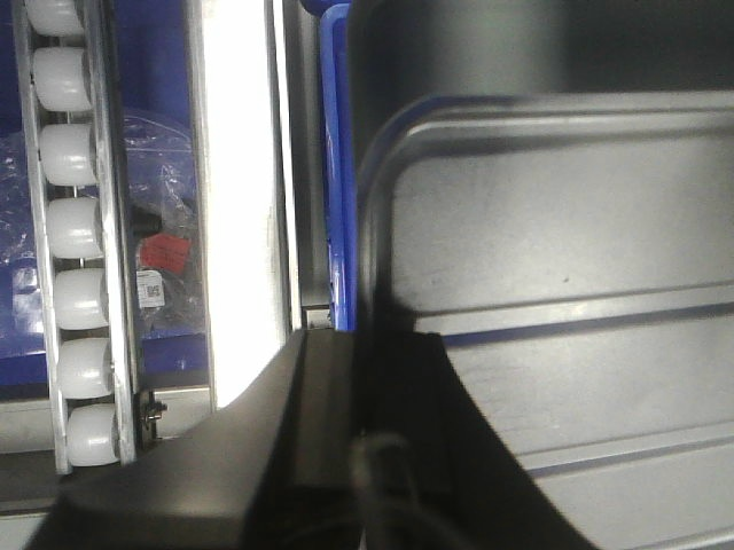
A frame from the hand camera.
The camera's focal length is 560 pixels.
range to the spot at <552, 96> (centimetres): 12.4
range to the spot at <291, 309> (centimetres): 25.7
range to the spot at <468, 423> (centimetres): 8.5
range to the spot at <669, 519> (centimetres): 16.4
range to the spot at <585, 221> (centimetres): 13.7
